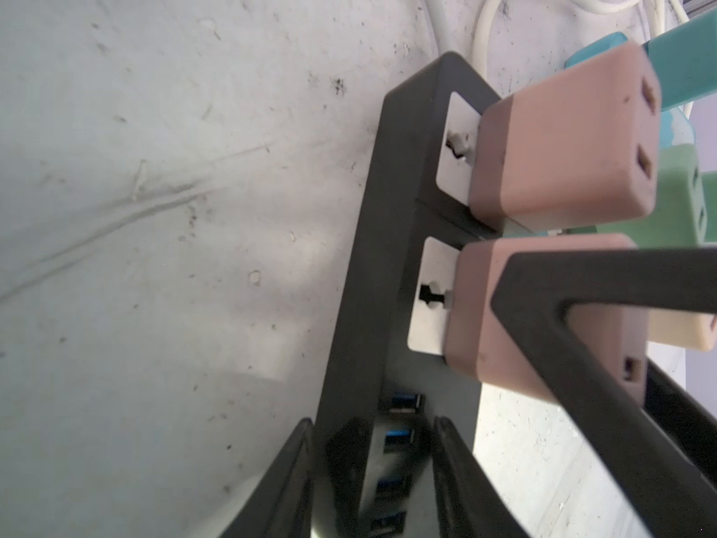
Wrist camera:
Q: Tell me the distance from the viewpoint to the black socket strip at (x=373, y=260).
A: 10.4 cm
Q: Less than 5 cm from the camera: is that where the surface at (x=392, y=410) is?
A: no
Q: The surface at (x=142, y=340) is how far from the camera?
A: 8.3 cm
